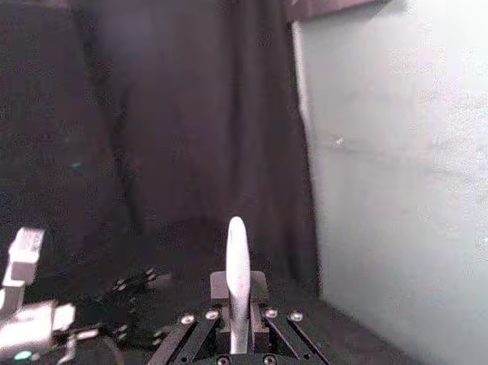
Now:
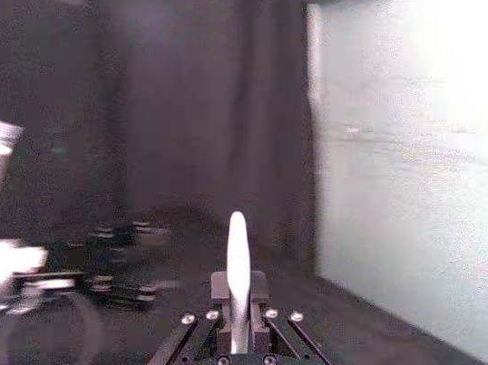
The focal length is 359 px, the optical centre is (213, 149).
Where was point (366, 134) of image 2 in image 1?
[352, 145]
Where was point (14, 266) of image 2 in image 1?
[53, 326]
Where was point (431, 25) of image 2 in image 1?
[401, 49]
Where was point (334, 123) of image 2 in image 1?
[322, 133]
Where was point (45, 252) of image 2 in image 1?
[74, 308]
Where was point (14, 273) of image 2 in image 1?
[54, 331]
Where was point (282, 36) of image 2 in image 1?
[268, 57]
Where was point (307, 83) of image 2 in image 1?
[297, 96]
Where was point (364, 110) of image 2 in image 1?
[348, 123]
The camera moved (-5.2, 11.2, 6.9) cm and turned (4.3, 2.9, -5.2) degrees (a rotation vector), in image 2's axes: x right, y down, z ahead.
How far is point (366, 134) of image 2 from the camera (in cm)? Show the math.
Match in image 1: (352, 145)
Lens distortion: small
With the camera's turn undone = (352, 145) rotated by (-4.3, -2.9, 5.2) degrees = (331, 183)
Shift in y = 183 - 134 = 49 px
Pixels from centre = 183 - 149 = 34 px
Depth = (focal length * move down - pixels from centre * move ahead) / shift = (359 * 11.2 - 34 * 6.9) / 49 = (4020.8 - 234.6) / 49 = 3786.2 / 49 = 77.3 cm
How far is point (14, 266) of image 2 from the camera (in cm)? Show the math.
Match in image 1: (53, 326)
Lens distortion: small
With the camera's turn undone = (53, 326) rotated by (-4.3, -2.9, 5.2) degrees = (6, 349)
Shift in y = 349 - 266 = 83 px
Pixels from centre = 349 - 149 = 200 px
Depth = (focal length * move down - pixels from centre * move ahead) / shift = (359 * 11.2 - 200 * 6.9) / 83 = (4020.8 - 1380) / 83 = 2640.8 / 83 = 31.8 cm
